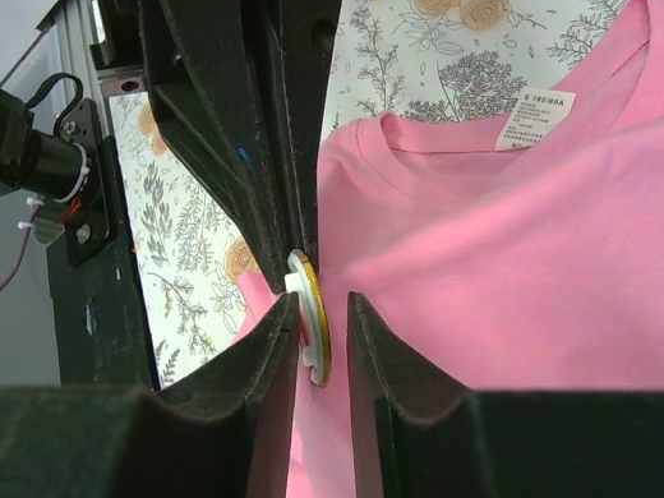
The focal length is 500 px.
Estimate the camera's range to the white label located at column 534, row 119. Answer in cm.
27.9 cm
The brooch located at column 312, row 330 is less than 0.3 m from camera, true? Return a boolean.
true
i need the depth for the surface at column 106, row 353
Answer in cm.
45.0 cm
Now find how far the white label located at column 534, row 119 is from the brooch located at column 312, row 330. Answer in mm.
200 mm
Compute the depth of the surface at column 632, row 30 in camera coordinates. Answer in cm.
25.5 cm
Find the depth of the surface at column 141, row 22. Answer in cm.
14.2 cm
